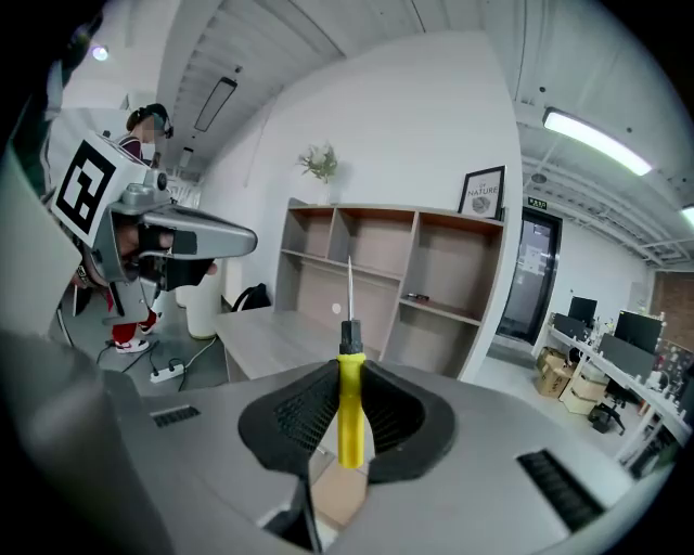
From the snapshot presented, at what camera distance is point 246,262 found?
1302 millimetres

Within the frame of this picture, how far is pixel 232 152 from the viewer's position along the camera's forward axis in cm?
172.9

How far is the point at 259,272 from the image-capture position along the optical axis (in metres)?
1.183

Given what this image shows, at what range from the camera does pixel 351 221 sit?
72.8 centimetres

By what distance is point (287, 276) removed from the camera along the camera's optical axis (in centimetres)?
88.7

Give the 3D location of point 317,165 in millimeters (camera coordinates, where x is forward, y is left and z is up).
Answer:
(663, 156, 536)

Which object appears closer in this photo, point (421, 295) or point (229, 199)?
point (421, 295)

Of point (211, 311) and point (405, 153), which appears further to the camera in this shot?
point (211, 311)

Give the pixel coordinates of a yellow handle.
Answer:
[350, 417]

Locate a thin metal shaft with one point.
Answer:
(350, 289)

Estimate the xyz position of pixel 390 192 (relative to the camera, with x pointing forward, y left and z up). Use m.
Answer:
(0.642, -0.173, 0.377)

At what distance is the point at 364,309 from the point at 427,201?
20.74 inches

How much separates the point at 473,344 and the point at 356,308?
491 mm

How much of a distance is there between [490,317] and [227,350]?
1105 mm

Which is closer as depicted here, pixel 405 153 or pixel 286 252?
pixel 405 153

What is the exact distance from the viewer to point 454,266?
53.2cm

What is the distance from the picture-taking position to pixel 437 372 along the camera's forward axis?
1.832 ft

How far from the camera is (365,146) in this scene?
0.687m

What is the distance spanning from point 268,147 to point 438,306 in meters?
1.802
